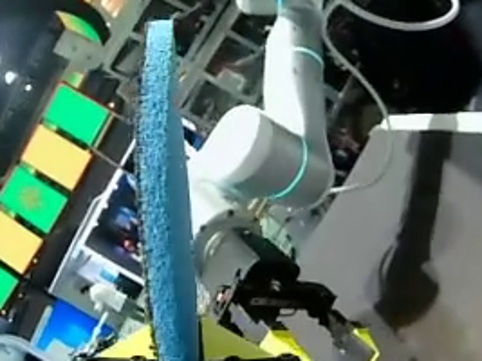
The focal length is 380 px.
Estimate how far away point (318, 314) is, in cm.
34.9
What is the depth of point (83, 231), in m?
7.074
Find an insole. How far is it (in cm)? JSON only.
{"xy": [163, 257], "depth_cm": 8.0}
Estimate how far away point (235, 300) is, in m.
0.340
